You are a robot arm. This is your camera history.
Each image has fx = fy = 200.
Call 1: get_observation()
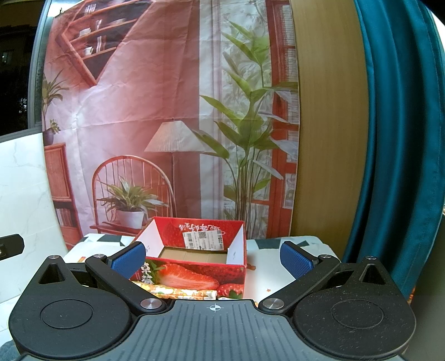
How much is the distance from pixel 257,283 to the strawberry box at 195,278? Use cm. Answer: 19.4
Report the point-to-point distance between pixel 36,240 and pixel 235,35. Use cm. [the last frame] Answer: 157.2
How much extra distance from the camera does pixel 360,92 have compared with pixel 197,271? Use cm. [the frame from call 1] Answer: 14.8
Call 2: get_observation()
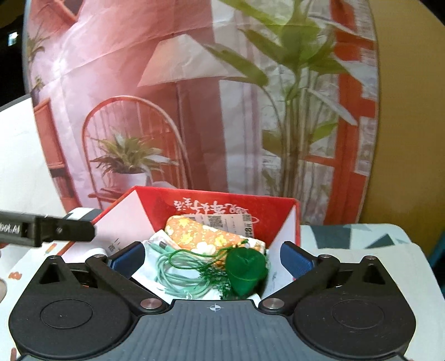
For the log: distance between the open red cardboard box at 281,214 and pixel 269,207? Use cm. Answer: 2.2
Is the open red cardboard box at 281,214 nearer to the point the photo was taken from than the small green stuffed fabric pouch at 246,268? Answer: No
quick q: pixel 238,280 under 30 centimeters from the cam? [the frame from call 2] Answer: Yes
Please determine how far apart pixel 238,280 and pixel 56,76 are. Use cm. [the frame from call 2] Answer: 86.3
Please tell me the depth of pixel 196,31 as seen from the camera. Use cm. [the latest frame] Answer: 37.2
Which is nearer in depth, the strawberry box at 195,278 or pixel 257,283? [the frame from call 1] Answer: strawberry box at 195,278
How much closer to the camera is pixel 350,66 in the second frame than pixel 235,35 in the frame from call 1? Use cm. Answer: 30.1
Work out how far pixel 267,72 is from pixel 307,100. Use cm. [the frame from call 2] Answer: 10.9
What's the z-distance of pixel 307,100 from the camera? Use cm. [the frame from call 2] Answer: 39.2
